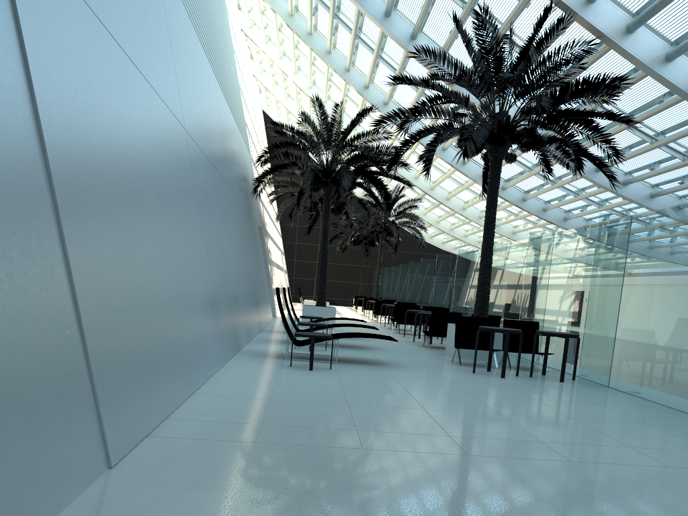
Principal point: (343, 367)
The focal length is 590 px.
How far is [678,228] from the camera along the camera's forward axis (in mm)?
7750

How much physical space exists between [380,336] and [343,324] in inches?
103

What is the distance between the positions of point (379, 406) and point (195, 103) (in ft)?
20.7

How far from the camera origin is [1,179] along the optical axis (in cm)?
281

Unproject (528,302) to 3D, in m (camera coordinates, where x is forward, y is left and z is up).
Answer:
(11.86, -3.73, 1.32)

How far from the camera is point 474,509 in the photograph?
3384mm

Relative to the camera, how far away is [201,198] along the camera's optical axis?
8592 millimetres

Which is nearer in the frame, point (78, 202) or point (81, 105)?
point (78, 202)

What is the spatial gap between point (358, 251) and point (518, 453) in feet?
126

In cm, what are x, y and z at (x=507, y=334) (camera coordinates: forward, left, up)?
(925, -258, 51)

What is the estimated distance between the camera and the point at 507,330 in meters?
9.28

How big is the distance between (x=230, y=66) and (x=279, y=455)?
56.3 feet

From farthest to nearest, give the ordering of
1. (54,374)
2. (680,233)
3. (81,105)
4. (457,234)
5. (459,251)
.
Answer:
(457,234), (459,251), (680,233), (81,105), (54,374)

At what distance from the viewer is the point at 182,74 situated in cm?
852

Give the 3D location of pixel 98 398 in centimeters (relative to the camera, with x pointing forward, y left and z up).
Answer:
(354, 149, -19)

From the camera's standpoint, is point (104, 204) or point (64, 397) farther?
point (104, 204)

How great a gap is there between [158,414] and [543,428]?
3.62 meters

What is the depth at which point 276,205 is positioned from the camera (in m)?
39.8

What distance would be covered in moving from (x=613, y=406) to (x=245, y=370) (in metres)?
4.82

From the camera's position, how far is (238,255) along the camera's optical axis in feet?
40.4

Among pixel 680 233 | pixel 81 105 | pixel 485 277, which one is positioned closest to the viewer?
pixel 81 105

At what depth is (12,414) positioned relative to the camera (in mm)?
2587

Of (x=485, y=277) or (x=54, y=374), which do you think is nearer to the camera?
(x=54, y=374)
